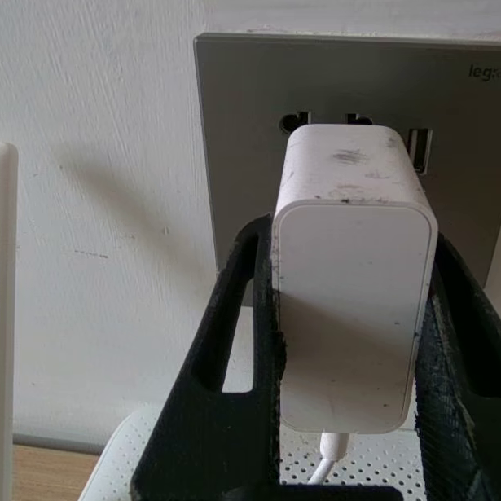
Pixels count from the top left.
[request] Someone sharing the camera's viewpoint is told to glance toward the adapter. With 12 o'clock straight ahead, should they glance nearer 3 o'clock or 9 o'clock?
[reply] 3 o'clock
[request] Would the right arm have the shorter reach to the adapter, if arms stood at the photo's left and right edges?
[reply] Yes
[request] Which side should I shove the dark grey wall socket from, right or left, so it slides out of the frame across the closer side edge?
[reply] Left
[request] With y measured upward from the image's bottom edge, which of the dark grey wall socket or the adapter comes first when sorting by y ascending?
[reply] The adapter
